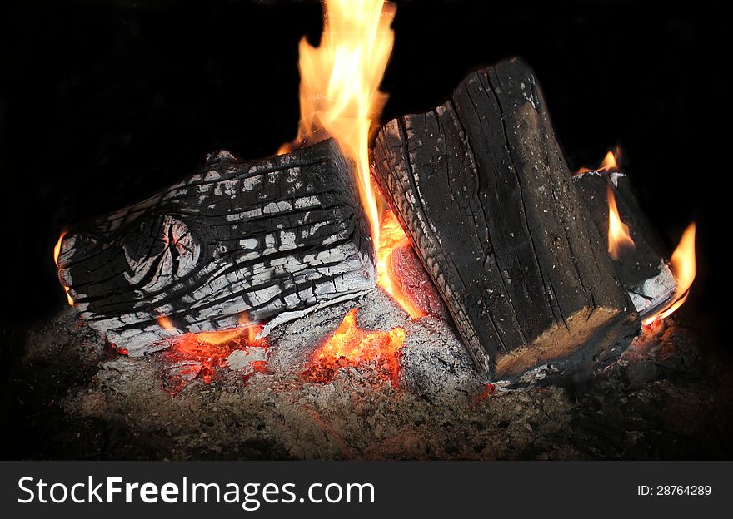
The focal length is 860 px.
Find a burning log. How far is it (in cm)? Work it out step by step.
Pixel: (504, 227)
Opposite edges: (444, 105), (574, 364)
Size in the image = √((574 - 444)² + (364 - 105)²) = 290 px
Physical size ≈ 28.0 cm
Distance from the camera = focal length × physical size / size in the image = 860 × 28.0 / 290 = 83.0 cm
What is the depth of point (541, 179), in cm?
81.9
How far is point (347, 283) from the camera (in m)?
0.827
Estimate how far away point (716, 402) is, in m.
0.890
